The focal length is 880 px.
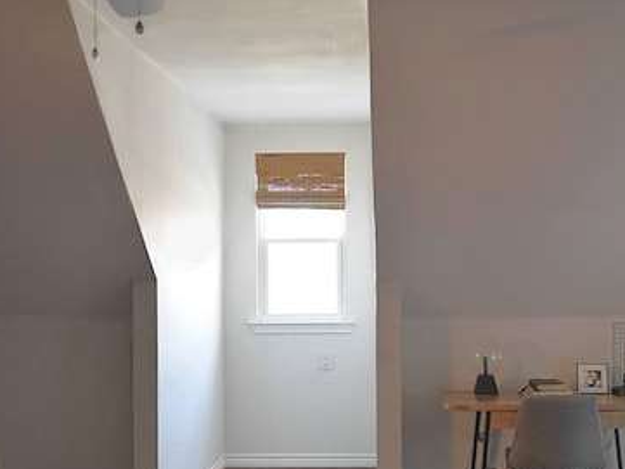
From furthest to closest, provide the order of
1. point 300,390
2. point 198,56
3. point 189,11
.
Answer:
1. point 300,390
2. point 198,56
3. point 189,11

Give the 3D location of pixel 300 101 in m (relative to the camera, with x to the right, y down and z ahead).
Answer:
(-0.08, -0.85, 5.62)

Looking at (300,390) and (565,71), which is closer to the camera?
(565,71)

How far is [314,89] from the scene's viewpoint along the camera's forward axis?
5.22 meters

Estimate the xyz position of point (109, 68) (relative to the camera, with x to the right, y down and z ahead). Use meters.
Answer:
(-0.90, -0.74, 3.90)

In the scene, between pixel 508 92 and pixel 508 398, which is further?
pixel 508 398

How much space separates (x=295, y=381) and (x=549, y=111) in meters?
3.25

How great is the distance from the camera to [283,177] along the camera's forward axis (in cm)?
644

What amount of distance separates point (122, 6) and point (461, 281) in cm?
222

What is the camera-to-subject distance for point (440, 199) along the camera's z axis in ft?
13.9

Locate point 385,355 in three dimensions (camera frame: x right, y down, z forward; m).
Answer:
(0.37, 0.62, 4.52)

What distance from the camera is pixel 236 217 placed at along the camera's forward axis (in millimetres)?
6482

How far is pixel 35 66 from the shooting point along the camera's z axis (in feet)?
11.9

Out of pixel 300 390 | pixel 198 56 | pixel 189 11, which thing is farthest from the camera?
pixel 300 390

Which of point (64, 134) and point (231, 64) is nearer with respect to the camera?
point (64, 134)

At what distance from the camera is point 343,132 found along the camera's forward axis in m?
6.48

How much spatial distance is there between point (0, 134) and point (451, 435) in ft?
9.17

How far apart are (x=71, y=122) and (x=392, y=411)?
213cm

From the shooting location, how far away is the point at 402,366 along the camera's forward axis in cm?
483

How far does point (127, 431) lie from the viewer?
478 cm

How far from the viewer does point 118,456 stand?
478cm

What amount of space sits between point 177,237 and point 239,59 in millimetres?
1142

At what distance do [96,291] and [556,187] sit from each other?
2.41m
